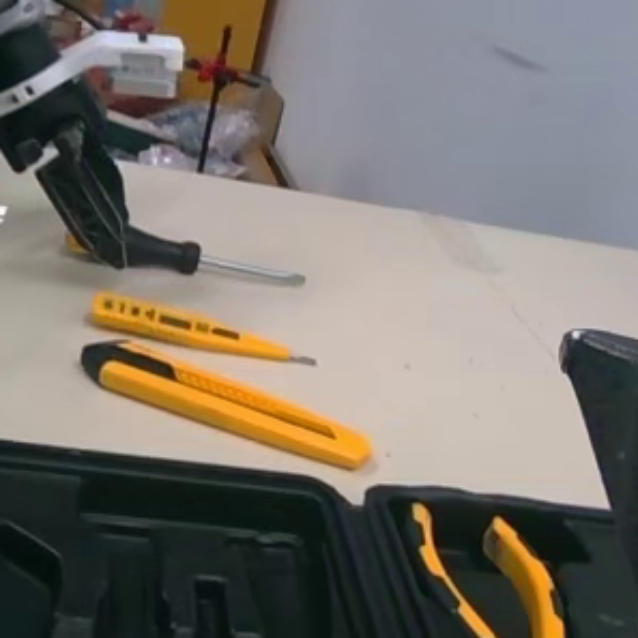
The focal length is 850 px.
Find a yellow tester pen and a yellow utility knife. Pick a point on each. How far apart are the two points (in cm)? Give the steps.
Yellow tester pen: at (172, 325), depth ≈ 45.5 cm
Yellow utility knife: at (129, 368), depth ≈ 39.9 cm
Offset across the image ≈ 2.4 cm
Depth offset = 45.5 - 39.9 = 5.6 cm
Total distance = √(offset across the image² + depth offset²) = √(2.4² + 5.6²) = 6.1 cm
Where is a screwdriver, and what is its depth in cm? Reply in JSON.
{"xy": [140, 250], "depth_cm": 50.5}
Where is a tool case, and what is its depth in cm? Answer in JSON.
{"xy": [112, 619], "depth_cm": 26.0}
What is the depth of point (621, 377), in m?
0.087
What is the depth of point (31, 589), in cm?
26.7
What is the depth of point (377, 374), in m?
0.463
